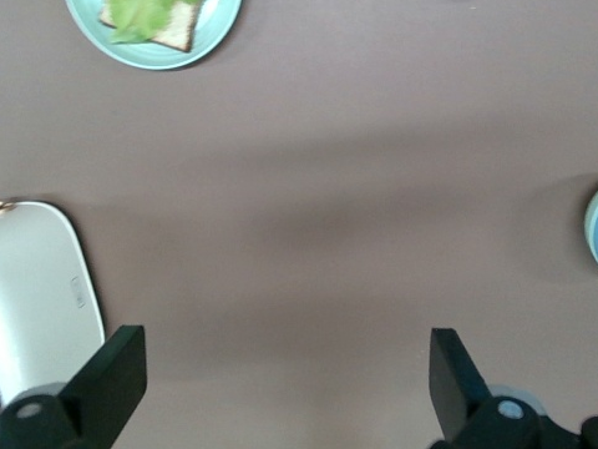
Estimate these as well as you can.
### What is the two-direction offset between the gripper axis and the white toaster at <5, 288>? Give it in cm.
31 centimetres to the left / 10 centimetres down.

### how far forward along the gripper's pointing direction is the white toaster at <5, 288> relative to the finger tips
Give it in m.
0.31 metres.

